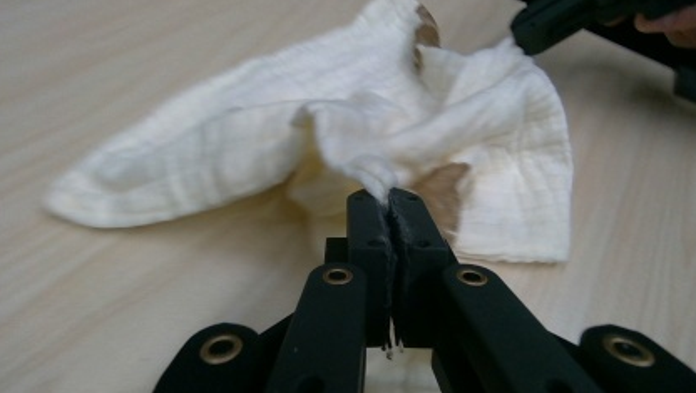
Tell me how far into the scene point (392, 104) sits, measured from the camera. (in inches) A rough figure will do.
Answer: 8 in
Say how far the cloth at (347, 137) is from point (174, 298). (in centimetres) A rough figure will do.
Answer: 10 cm
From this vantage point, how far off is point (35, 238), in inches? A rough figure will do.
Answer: 6 in
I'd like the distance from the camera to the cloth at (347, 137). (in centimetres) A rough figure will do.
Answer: 15 cm
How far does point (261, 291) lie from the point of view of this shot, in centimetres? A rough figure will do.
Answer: 15 cm
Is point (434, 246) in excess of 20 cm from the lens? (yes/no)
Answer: no
